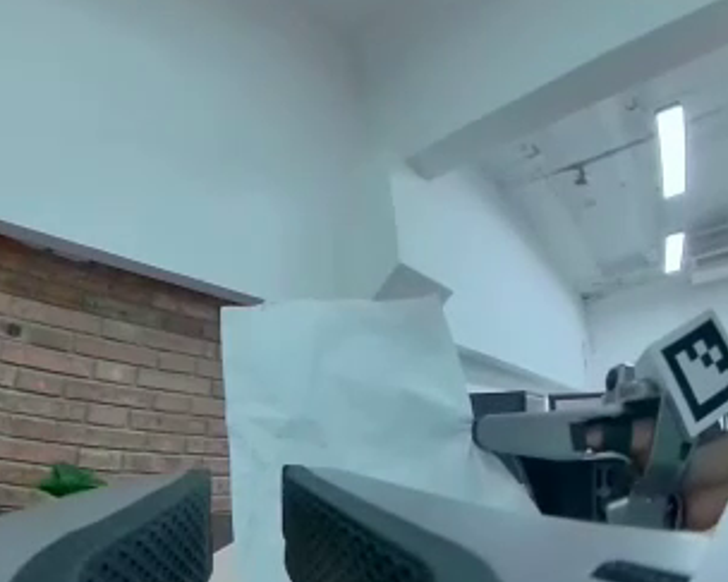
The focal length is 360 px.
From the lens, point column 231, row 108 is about 1.1 m away.
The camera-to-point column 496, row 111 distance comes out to 1.3 m.
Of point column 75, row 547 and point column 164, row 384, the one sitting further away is point column 164, row 384.
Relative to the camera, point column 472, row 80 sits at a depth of 1.4 m.
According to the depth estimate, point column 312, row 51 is 1.6 m from the camera.
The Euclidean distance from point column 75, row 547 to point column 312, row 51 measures 2.0 m.
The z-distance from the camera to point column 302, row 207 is 1.3 m.
